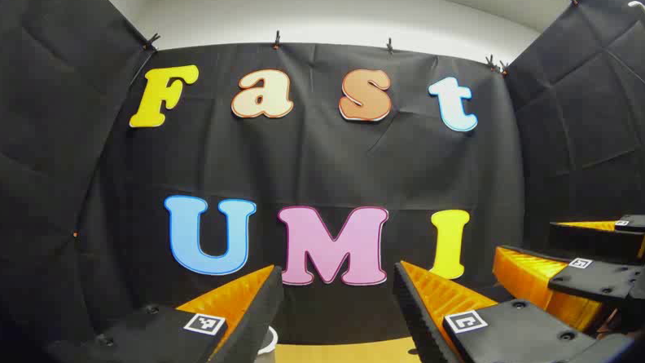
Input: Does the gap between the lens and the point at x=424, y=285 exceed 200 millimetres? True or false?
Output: false
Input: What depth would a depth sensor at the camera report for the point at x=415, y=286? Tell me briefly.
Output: The scene depth at the point at x=415, y=286 is 109 millimetres.
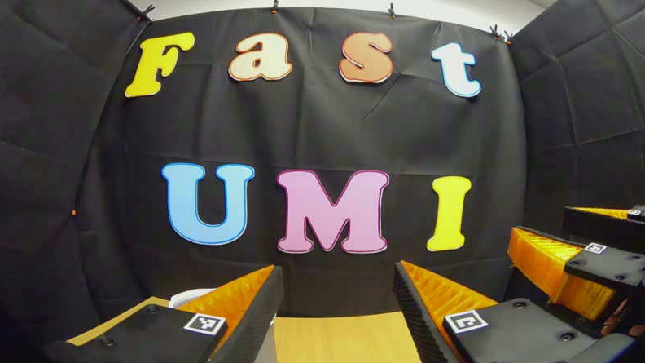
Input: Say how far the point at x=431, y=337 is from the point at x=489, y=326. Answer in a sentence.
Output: The distance from the point at x=431, y=337 to the point at x=489, y=326 is 20 millimetres.
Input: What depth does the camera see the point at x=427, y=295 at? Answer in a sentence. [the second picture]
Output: The distance between the camera and the point at x=427, y=295 comes out to 98 millimetres.
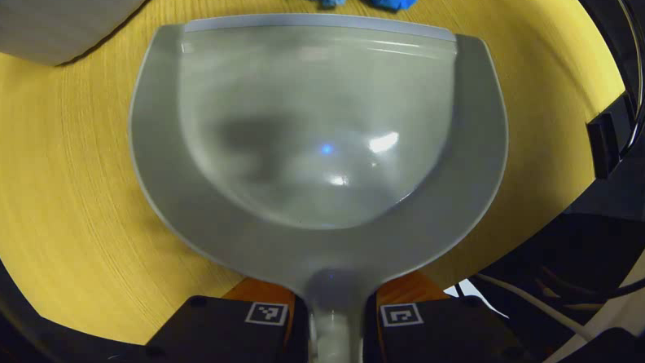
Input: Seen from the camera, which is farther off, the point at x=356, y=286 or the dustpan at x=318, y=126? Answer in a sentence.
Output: Depth comparison of the point at x=356, y=286 and the dustpan at x=318, y=126: the farther is the dustpan at x=318, y=126.
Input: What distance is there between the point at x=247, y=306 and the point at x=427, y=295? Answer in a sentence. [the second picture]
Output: The distance separating the point at x=247, y=306 and the point at x=427, y=295 is roughly 78 millimetres.
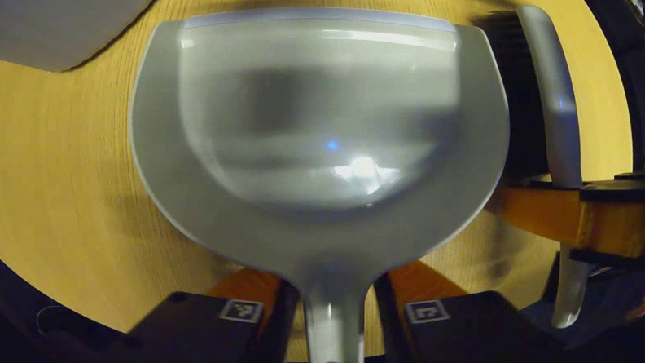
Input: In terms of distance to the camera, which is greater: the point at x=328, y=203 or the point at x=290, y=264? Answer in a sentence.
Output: Depth comparison of the point at x=328, y=203 and the point at x=290, y=264: the farther is the point at x=328, y=203.
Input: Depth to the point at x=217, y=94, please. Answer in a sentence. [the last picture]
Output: The estimated depth of the point at x=217, y=94 from the camera is 133 millimetres.
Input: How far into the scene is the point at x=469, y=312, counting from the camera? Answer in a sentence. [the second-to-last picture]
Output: The range from the camera to the point at x=469, y=312 is 69 millimetres.
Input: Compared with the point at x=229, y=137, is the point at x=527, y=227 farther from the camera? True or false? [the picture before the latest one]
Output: true
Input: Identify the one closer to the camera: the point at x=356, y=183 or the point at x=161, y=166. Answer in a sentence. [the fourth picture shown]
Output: Looking at the point at x=356, y=183 and the point at x=161, y=166, the camera sits closer to the point at x=161, y=166.
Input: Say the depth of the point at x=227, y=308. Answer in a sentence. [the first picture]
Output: Measured from the camera, the point at x=227, y=308 is 92 millimetres away.
